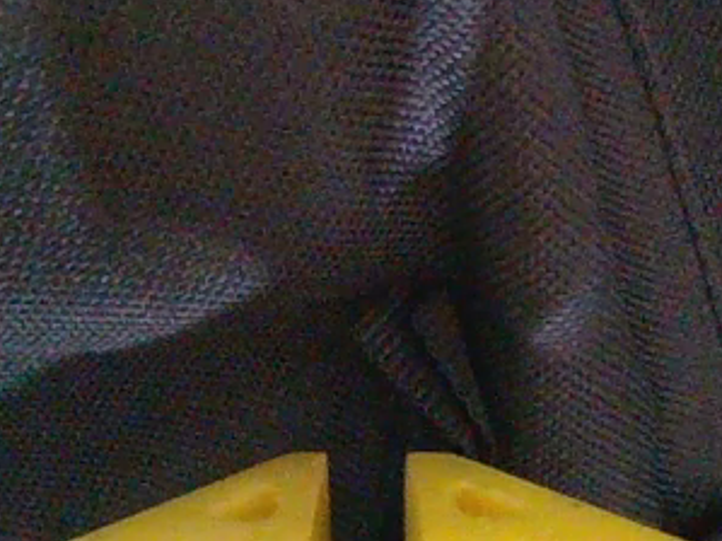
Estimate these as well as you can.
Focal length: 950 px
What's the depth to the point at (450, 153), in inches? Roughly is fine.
4 in.
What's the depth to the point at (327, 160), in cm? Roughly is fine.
9 cm.
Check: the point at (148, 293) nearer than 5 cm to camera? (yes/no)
No.
